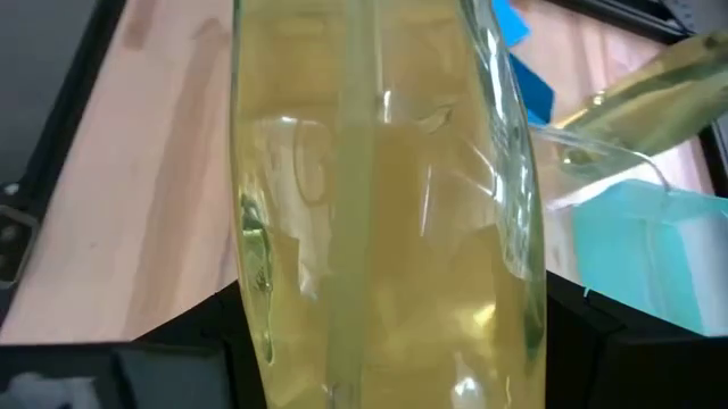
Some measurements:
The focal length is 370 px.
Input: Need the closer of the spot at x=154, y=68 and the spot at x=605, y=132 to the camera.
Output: the spot at x=154, y=68
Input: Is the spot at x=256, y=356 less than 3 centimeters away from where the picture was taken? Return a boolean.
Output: false
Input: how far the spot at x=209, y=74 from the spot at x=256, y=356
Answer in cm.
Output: around 32.9 centimeters
